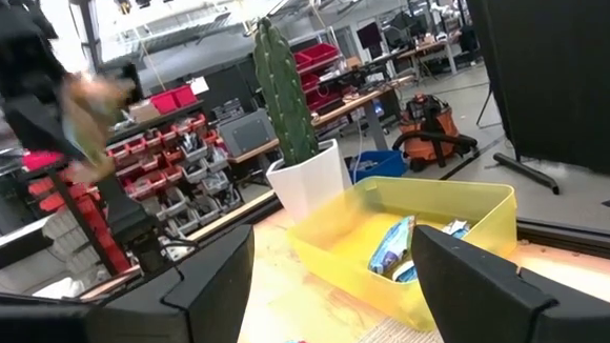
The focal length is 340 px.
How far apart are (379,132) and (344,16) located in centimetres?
311.6

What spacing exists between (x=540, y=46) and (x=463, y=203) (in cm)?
201.2

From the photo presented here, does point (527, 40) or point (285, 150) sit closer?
point (285, 150)

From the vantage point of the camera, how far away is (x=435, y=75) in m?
6.241

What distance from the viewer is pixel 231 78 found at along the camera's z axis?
4947 millimetres

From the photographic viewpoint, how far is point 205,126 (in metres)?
2.322

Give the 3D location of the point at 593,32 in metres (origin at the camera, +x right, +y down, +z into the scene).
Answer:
(1.366, -0.659, 1.633)

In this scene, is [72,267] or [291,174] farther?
[72,267]

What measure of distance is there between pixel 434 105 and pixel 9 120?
291.1cm

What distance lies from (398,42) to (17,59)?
6055mm

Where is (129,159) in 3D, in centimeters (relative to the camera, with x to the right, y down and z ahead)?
(-110.0, -7.5, 211.9)

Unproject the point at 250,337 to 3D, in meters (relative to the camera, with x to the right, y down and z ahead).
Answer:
(-0.066, 0.203, 0.409)

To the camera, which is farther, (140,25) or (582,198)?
(140,25)

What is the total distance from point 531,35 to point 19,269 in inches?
192.17

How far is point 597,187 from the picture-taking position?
5.926 feet

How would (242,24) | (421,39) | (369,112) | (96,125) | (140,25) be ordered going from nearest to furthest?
(96,125) → (369,112) → (140,25) → (242,24) → (421,39)

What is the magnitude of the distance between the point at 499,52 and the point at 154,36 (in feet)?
14.052

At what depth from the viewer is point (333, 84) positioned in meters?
5.015

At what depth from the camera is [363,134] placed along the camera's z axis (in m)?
4.473

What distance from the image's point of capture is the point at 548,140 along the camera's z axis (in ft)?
7.037

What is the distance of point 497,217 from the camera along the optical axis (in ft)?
1.125

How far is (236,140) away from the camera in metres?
2.371

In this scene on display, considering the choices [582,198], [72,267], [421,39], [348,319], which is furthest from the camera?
[421,39]
